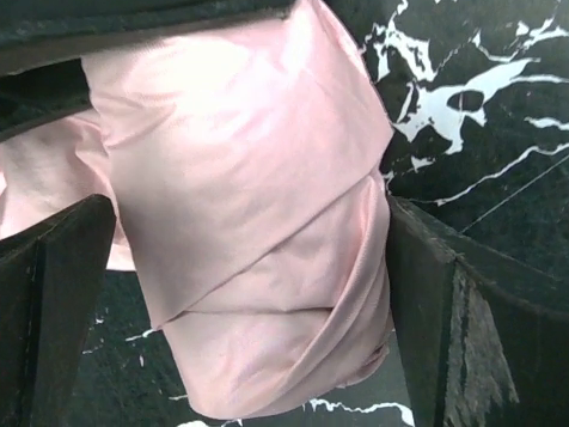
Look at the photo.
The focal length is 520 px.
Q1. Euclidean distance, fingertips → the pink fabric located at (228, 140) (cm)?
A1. 3.9 cm.

